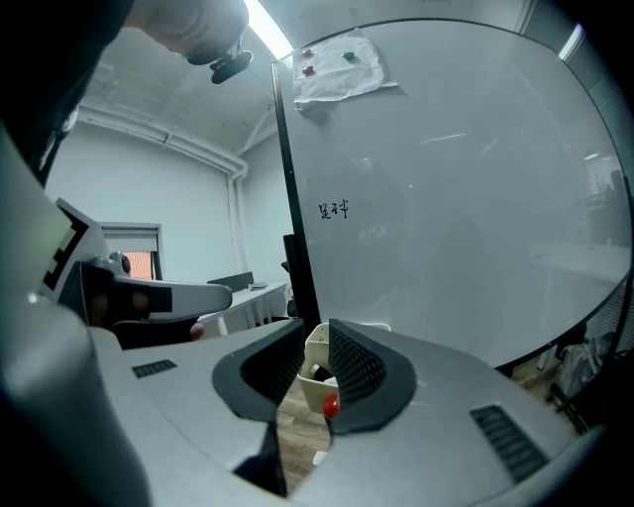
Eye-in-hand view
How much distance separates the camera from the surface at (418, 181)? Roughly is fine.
18 centimetres, roughly.
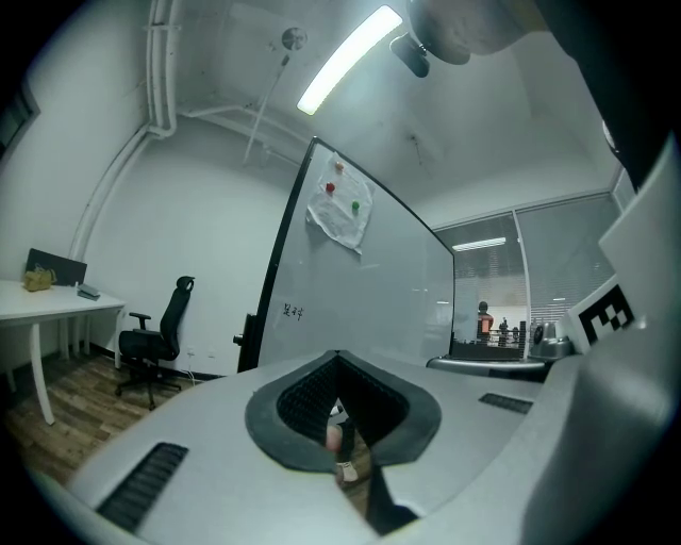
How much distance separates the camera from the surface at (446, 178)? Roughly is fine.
180 centimetres, roughly.
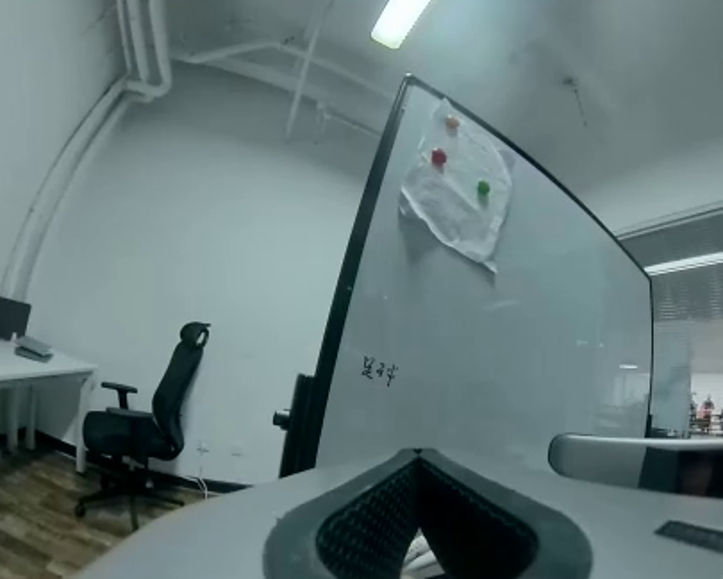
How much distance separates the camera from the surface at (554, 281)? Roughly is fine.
47 centimetres, roughly.
